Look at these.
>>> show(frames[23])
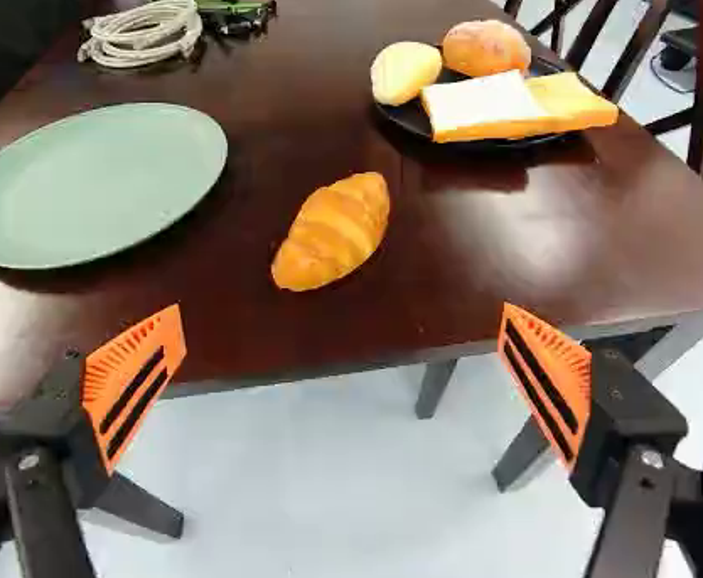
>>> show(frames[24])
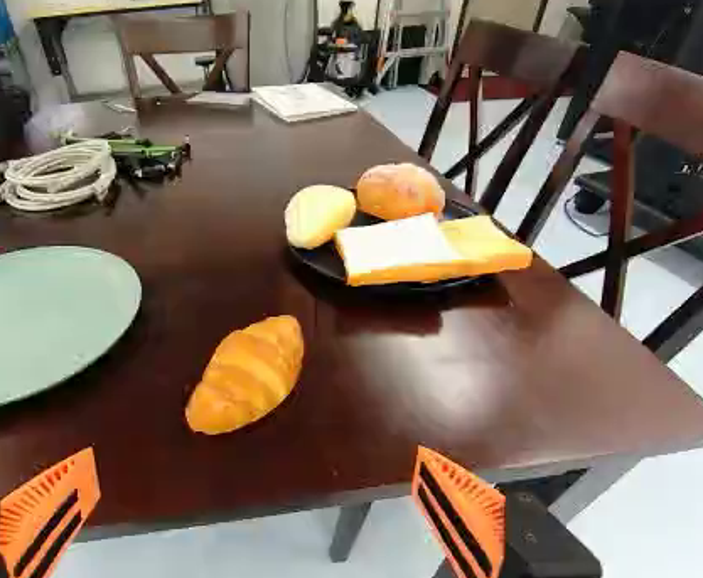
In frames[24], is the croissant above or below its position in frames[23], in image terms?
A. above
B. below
B
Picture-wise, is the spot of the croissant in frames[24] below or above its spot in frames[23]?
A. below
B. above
A
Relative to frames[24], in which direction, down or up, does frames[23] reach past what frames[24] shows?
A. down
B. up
A
